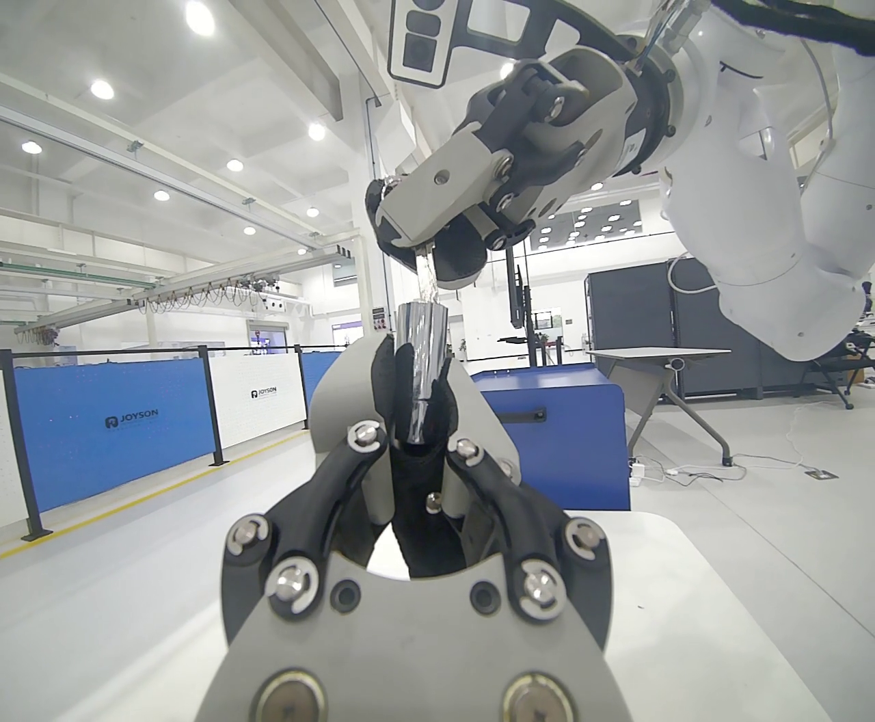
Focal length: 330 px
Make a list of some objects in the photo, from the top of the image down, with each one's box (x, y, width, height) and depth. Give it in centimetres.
- dark gray cabinet: [587, 258, 219, 137]; 386.3 cm
- white folding table: [589, 347, 143, 119]; 230.6 cm
- blue barrier panel: [301, 351, 40, 57]; 496.9 cm
- white barrier panel: [210, 353, 96, 95]; 390.0 cm
- blue barrier panel: [15, 358, 199, 153]; 247.3 cm
- blue box: [473, 363, 157, 147]; 60.6 cm
- white folding table: [62, 511, 768, 211]; 28.3 cm

